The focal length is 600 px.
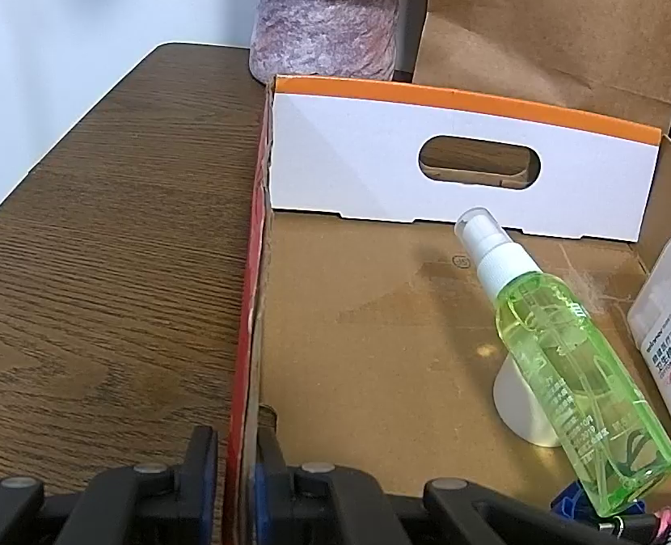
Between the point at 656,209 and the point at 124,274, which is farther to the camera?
the point at 656,209

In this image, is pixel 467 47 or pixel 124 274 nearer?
pixel 124 274

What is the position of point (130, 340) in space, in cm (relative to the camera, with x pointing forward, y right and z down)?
(24.2, -8.5, 2.9)

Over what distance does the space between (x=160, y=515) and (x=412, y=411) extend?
0.155 m

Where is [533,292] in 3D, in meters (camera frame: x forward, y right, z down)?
(0.209, 0.071, 0.007)

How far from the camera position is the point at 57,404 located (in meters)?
0.213

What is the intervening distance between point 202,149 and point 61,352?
17.4 centimetres

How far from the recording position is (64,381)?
22.1 cm

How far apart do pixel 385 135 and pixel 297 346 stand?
11.6 centimetres

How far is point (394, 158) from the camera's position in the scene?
0.302m

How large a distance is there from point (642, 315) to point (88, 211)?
287 millimetres

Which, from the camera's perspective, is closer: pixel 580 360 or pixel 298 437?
pixel 580 360

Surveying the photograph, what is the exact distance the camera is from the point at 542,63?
41.2cm

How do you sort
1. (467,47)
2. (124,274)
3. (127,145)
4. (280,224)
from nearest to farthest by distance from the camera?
1. (124,274)
2. (280,224)
3. (127,145)
4. (467,47)

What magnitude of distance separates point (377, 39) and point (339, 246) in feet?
0.615

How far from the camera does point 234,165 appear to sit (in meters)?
0.352

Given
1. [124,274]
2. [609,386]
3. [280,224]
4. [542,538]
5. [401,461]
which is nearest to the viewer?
[542,538]

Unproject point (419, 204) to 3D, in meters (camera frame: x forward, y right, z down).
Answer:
(0.316, 0.045, -0.035)

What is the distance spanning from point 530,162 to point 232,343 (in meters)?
0.189

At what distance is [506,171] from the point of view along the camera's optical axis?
1.065 feet

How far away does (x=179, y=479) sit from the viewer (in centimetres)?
10.0

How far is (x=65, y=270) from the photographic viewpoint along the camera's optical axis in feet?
0.881

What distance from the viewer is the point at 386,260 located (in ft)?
0.976
